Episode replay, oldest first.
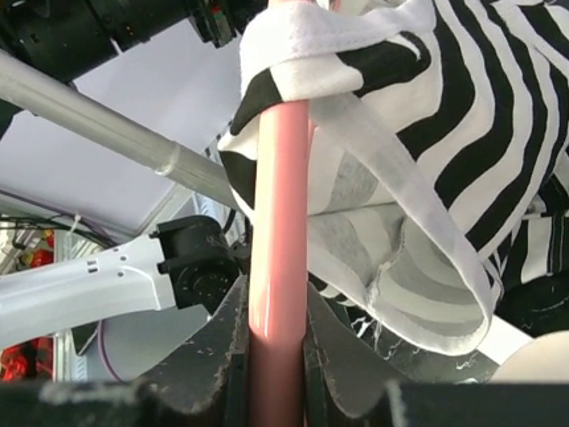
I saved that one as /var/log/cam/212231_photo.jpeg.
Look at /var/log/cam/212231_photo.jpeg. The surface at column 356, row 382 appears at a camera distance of 76 mm.
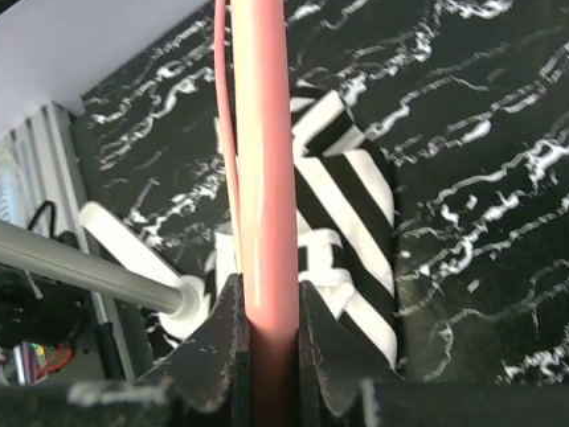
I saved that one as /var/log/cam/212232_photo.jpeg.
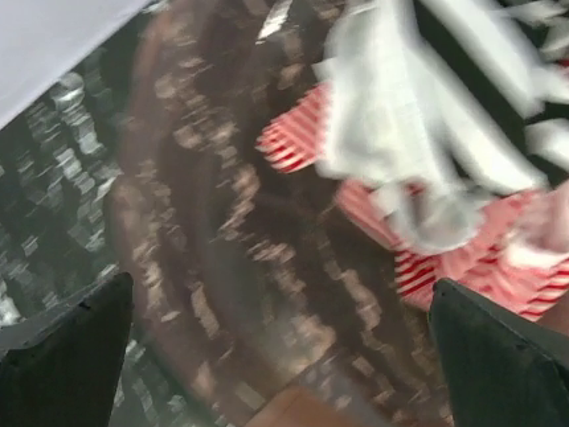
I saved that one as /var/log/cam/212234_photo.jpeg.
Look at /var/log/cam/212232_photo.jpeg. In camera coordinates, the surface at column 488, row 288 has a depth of 395 mm.
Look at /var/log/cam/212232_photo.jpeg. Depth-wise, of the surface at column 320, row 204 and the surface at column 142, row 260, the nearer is the surface at column 320, row 204.
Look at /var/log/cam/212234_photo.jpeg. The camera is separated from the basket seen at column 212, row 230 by 487 mm.
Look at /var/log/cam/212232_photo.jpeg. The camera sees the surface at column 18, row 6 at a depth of 581 mm.
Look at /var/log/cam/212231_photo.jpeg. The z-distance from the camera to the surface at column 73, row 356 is 920 mm.
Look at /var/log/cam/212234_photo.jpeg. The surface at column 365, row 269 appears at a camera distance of 436 mm.
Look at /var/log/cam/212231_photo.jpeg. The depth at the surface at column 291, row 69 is 119 mm.
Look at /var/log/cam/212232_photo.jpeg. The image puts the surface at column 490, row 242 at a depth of 406 mm.
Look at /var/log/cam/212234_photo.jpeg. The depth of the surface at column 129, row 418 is 522 mm.
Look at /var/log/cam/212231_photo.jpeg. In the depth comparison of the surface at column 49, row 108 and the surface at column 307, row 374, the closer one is the surface at column 307, row 374.
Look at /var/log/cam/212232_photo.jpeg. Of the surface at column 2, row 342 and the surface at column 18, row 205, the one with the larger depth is the surface at column 18, row 205.
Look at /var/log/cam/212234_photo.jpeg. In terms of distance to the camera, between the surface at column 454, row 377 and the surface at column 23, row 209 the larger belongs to the surface at column 23, row 209.
